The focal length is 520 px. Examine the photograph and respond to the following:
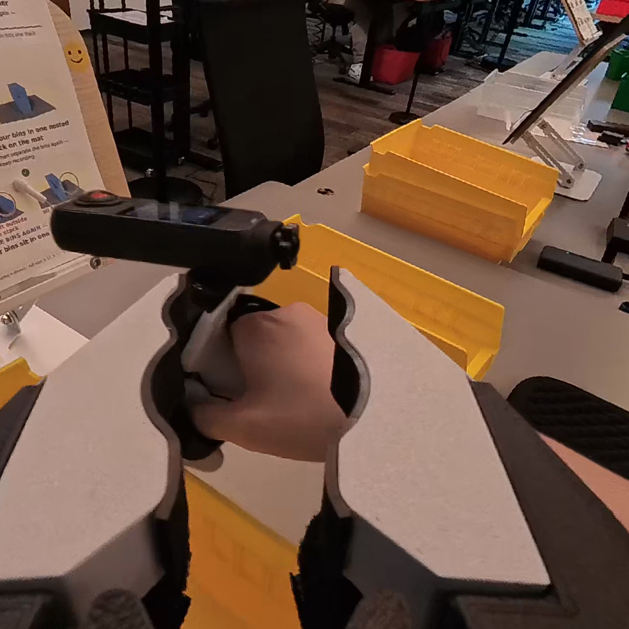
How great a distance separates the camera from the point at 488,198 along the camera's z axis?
862mm

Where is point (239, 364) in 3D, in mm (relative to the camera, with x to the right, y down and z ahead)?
(-41, 26, 270)

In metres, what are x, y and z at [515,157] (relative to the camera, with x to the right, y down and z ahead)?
(0.361, -0.288, 1.007)

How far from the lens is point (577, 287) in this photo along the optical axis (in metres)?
0.93

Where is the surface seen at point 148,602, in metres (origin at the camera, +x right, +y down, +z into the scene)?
(-0.116, 0.198, 0.344)

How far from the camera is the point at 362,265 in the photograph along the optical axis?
2.170ft

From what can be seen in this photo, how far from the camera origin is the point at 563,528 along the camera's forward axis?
0.07 m

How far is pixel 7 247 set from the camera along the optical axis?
0.41 metres

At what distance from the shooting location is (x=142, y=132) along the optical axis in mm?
2771

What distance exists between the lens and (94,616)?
0.06m

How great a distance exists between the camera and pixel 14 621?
0.182 feet

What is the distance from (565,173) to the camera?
49.74 inches
